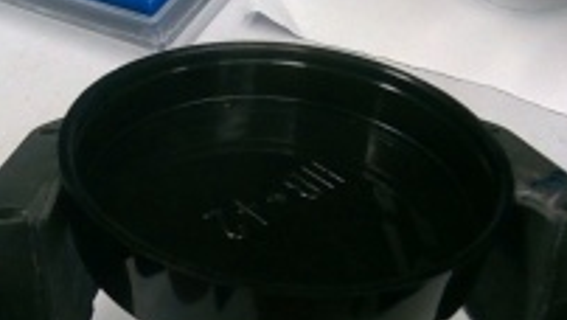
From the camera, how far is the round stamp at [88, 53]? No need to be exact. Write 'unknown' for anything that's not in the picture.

unknown

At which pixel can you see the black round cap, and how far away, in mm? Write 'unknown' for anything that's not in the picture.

[276, 200], 100 mm

